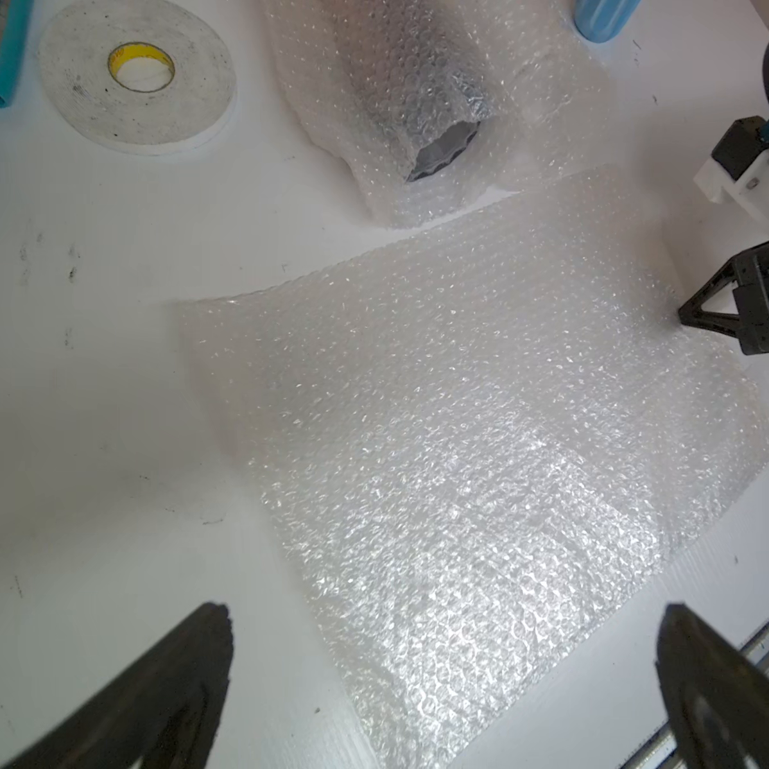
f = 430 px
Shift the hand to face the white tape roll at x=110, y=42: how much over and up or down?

Left: 23.8 cm, then up: 15.1 cm

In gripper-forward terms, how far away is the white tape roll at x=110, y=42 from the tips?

About 31.3 cm

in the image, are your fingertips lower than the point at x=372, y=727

No

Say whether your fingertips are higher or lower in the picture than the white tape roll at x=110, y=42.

Lower

